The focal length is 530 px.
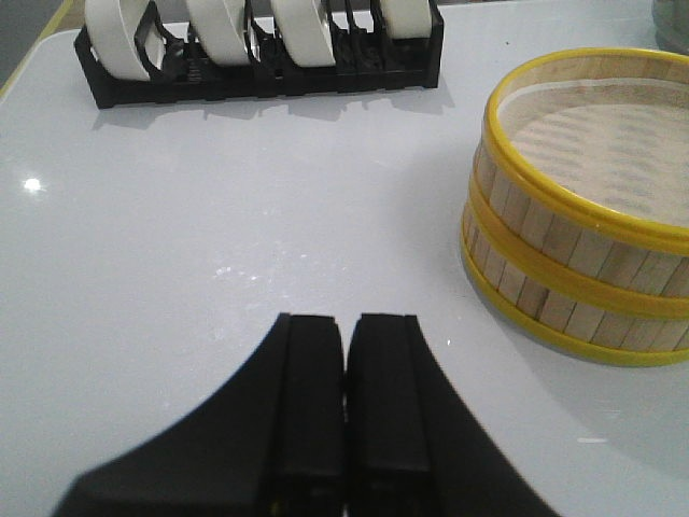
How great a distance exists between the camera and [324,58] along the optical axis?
1.987 feet

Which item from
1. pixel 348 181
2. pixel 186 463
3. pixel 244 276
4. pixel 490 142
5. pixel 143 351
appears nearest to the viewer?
pixel 186 463

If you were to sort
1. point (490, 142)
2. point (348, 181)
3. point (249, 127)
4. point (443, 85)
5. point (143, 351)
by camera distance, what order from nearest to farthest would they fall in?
1. point (490, 142)
2. point (143, 351)
3. point (348, 181)
4. point (249, 127)
5. point (443, 85)

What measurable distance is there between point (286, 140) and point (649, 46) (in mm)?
502

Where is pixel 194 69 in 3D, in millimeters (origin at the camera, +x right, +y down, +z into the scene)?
(-183, -199, 642)

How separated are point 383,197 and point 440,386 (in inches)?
16.23

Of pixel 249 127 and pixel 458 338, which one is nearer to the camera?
pixel 458 338

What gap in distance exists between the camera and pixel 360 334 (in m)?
0.11

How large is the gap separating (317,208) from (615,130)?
0.827ft

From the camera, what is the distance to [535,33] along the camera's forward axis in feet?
2.39

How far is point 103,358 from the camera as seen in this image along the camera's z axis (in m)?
0.38

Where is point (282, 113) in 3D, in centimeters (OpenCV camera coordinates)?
(-7.2, -13.8, 60.3)

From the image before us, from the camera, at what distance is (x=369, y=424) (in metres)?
0.08

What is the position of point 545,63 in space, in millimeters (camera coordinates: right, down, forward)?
(155, -133, 413)

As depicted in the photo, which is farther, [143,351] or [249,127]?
[249,127]

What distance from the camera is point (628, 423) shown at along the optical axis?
0.34 metres

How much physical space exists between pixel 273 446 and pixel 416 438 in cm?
2.1

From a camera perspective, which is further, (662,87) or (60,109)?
(60,109)

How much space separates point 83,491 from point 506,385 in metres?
0.34

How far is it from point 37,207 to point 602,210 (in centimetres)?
47.8

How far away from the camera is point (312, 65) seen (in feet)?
2.00

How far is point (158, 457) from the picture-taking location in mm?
68

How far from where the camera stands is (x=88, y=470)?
1.062ft
